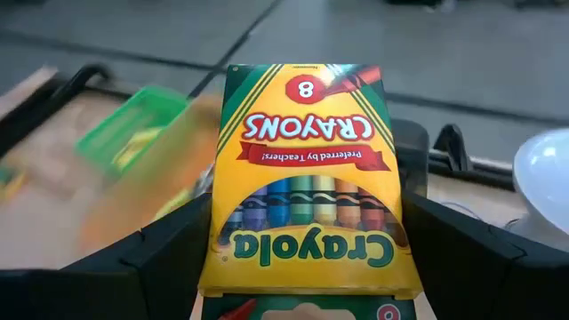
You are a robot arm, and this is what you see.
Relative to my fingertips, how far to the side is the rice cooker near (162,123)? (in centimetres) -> no rice cooker visible
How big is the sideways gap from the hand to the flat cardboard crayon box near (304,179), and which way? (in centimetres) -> 0.3 to the left
